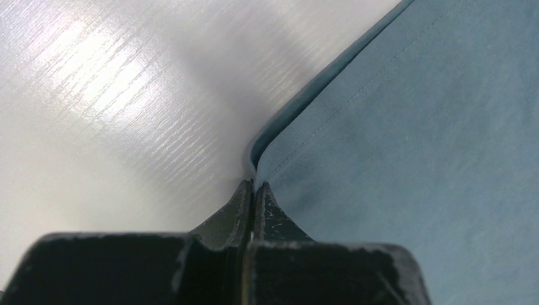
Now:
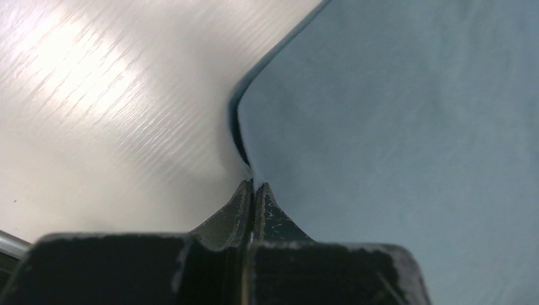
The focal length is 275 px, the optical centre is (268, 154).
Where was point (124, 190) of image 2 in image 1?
hidden
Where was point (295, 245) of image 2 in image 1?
on the gripper
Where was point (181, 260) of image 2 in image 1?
on the gripper
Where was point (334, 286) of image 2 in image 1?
on the gripper
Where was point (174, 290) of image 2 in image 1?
on the gripper
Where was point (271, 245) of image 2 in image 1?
on the gripper
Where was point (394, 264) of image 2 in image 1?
on the gripper
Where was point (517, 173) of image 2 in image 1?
out of view
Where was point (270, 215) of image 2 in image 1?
on the gripper
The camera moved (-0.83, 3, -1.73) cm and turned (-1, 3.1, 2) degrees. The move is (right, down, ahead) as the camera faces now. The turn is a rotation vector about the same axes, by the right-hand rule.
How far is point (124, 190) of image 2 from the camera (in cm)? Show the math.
Match in image 1: hidden, so can't triangulate
Depth ≈ 17.0 cm
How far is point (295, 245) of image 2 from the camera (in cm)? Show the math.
Match in image 1: it moves with the camera, so can't triangulate
Depth ≈ 3.4 cm
